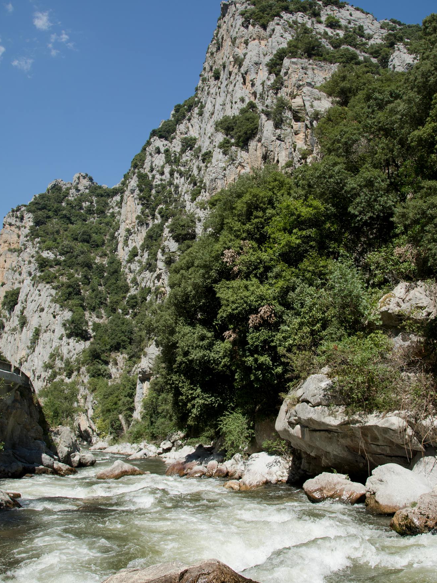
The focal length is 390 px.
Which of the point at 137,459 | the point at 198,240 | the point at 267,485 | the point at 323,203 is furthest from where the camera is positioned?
the point at 137,459

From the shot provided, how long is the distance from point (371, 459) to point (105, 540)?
7768 millimetres

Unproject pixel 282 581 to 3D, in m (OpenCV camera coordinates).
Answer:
(0.99, 4.44, 6.06)

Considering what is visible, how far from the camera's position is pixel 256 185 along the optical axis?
23.9 metres

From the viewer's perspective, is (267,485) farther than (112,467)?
No

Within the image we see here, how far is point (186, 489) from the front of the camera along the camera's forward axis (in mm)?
14839

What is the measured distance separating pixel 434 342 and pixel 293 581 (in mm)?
7937

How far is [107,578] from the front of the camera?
19.8 feet

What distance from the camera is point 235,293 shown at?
18.5 m

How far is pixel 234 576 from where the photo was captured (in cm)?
558

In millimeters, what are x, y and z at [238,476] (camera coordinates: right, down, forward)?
(862, 7990, 17090)

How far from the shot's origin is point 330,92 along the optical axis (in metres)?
40.2

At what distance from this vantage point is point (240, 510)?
34.3ft

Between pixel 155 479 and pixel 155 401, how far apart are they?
32.6 meters

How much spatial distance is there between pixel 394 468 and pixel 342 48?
6218cm

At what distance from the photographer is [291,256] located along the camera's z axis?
19716 mm

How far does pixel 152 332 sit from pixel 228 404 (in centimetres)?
1065

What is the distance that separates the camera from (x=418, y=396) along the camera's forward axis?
34.9 feet

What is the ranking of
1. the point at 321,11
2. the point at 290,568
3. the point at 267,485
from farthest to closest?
the point at 321,11, the point at 267,485, the point at 290,568

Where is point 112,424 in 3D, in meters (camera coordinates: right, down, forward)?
(-17.81, 22.31, 66.45)

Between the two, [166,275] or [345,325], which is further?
[166,275]

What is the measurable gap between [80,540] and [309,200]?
17240 millimetres

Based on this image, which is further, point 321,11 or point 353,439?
point 321,11
